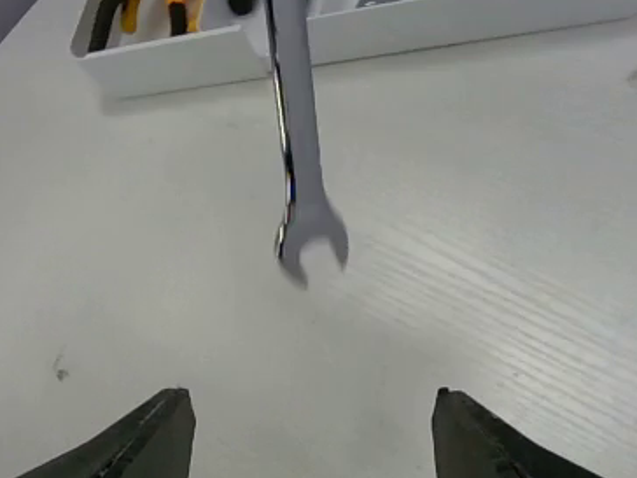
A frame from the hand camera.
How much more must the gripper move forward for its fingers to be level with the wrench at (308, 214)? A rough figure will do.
94 mm
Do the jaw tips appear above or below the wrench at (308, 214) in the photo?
below
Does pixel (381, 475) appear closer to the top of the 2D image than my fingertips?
no
